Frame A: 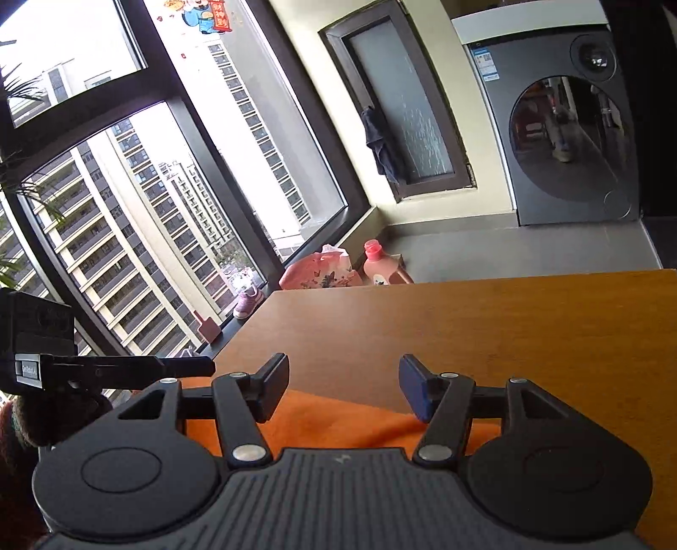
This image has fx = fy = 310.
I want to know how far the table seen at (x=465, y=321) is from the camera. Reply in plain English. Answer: The table seen at (x=465, y=321) sits about 0.305 m away.
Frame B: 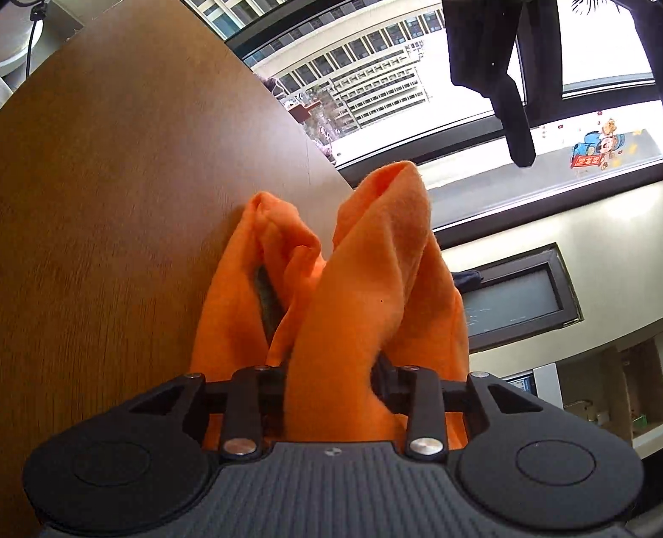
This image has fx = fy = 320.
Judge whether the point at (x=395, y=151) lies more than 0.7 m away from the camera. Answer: Yes
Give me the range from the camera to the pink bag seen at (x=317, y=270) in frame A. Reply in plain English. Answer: Looks like 1.092 m.
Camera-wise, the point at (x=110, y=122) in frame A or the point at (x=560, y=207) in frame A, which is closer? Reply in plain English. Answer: That's the point at (x=110, y=122) in frame A.
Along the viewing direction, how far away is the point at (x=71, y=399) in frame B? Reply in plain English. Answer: The depth is 0.083 m.
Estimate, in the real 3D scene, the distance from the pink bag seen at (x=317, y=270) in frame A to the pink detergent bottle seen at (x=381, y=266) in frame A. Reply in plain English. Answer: Close to 0.220 m.
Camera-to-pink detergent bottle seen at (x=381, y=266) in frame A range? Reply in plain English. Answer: The pink detergent bottle seen at (x=381, y=266) in frame A sits about 1.084 m away.
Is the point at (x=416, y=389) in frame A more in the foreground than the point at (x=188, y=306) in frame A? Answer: Yes
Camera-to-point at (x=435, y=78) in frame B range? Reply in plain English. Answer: Maybe 0.940 m.
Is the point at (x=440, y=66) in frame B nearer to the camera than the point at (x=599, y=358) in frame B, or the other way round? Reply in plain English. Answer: Pretty sure it's the point at (x=440, y=66) in frame B.
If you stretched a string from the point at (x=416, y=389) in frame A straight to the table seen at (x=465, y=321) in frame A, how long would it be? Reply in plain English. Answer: Looks like 0.224 m.
